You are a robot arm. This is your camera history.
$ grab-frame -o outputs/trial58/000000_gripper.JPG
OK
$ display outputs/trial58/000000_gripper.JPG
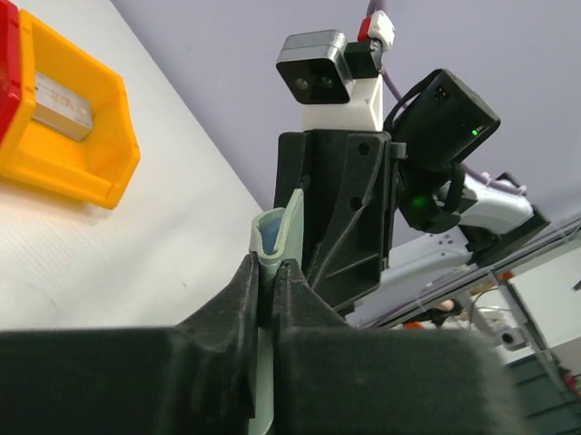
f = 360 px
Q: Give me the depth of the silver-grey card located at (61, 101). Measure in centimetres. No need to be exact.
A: That's 41 centimetres.
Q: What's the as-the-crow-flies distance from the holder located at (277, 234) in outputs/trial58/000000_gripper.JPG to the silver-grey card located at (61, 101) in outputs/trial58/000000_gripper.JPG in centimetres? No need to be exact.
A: Estimated: 40 centimetres.
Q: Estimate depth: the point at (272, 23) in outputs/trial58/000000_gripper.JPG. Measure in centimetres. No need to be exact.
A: It's 73 centimetres away.
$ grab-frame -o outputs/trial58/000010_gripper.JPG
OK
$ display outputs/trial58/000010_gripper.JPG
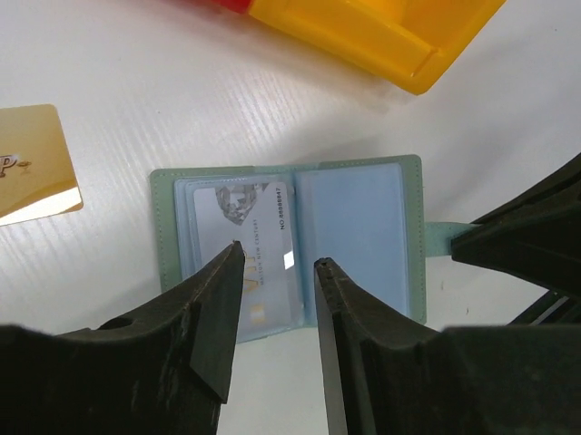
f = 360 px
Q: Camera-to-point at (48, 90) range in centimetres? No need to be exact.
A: 17 centimetres or so.
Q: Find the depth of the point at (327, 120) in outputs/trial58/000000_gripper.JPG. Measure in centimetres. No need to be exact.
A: Approximately 24 centimetres.
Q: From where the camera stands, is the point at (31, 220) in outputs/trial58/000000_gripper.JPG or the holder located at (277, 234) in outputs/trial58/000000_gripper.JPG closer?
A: The holder located at (277, 234) in outputs/trial58/000000_gripper.JPG sits closer.
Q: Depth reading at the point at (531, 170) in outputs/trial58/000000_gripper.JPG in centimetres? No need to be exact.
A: About 74 centimetres.
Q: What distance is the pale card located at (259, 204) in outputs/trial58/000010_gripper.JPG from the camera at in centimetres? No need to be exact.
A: Looks like 21 centimetres.
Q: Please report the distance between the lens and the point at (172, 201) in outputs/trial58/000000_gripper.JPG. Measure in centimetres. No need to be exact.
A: Close to 55 centimetres.
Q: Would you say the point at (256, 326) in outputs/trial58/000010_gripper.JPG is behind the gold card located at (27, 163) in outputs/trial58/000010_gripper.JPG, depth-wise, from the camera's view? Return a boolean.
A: True
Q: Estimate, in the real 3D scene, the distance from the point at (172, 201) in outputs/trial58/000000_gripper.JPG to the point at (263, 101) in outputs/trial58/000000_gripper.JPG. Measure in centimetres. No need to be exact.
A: Somewhere around 35 centimetres.
